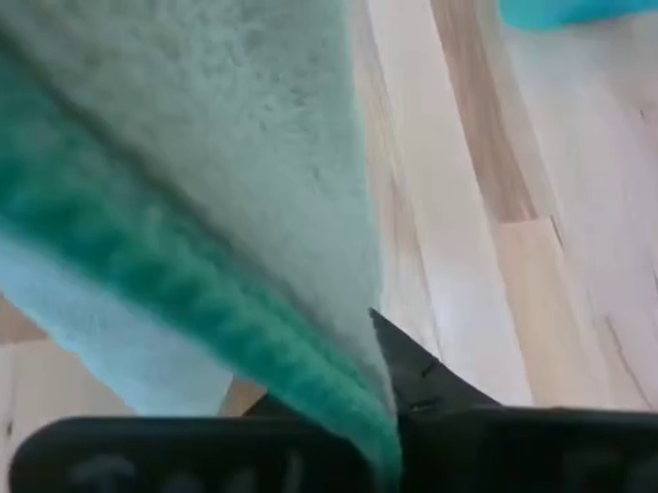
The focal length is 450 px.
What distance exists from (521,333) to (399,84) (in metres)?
0.177

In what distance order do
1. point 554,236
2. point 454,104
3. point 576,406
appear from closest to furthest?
point 576,406 → point 554,236 → point 454,104

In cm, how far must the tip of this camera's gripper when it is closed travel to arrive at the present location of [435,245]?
17.6

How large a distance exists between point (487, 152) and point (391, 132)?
6.2cm

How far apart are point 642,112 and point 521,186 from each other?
97 mm

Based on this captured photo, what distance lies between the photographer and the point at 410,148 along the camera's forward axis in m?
0.292

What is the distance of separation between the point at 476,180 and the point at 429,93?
6.7 cm

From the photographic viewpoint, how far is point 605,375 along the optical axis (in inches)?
10.00

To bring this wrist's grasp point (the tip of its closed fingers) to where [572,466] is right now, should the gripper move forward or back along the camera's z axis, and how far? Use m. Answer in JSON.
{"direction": "back", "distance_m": 0.072}

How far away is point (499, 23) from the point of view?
318 mm

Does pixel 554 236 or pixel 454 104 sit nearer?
pixel 554 236

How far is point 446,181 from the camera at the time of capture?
28.6 cm

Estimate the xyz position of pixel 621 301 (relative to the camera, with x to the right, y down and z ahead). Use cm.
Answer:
(16.8, 3.2, 26.5)

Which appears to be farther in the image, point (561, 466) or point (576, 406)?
point (576, 406)

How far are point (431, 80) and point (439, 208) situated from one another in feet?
0.303

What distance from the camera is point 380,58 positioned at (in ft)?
1.019

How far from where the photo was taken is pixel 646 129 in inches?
11.64

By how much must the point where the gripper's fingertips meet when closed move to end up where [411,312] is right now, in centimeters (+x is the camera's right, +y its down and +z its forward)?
(4.4, 1.9, 15.3)

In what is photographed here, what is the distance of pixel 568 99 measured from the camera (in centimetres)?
30.2

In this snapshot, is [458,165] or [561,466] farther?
[458,165]

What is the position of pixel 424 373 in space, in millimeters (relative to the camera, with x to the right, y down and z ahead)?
(15, 20, 73)

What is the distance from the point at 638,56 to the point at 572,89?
0.052 m

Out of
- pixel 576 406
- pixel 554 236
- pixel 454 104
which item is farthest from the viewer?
pixel 454 104

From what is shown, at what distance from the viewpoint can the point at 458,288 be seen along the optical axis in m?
0.267

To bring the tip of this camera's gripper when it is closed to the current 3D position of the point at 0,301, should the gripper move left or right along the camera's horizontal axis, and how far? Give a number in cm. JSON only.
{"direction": "left", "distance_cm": 20.7}

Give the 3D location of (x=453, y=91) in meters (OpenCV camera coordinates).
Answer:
(0.082, -0.104, 0.303)

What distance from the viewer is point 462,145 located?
0.292 meters
